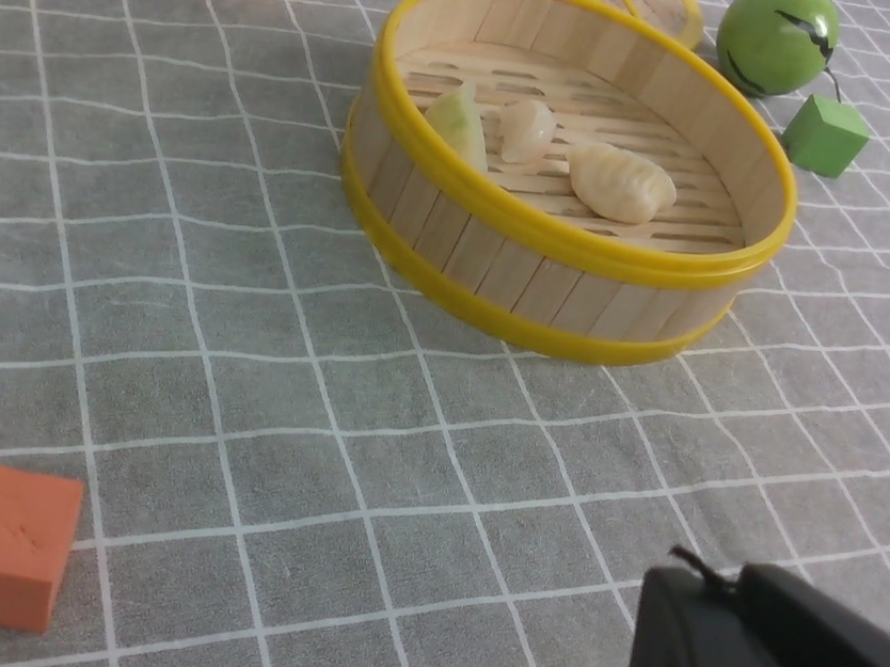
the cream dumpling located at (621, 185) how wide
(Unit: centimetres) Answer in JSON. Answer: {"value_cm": 3.6}
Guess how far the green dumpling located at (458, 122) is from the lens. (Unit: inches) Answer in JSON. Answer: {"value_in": 18.5}
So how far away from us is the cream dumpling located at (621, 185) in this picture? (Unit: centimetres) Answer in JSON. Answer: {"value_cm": 48.0}
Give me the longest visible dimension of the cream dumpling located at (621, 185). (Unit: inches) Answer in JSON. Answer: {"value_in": 2.2}
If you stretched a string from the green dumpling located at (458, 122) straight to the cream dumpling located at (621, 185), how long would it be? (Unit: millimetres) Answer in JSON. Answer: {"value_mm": 88}
